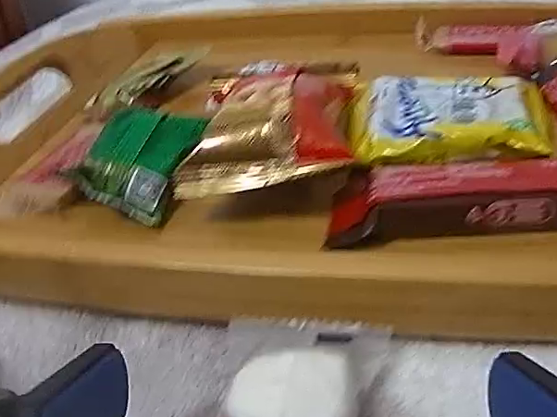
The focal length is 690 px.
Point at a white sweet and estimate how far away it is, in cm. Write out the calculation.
Location: (289, 399)
Endpoints: (224, 408), (354, 394)
Size in pixels = √((354 - 224)² + (408 - 394)²) = 131 px
Real size ≈ 3.3 cm
Depth = focal length × real size / size in pixels = 690 × 3.3 / 131 = 17.4 cm
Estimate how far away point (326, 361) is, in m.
0.176
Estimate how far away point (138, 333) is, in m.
0.219
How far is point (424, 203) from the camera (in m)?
0.218
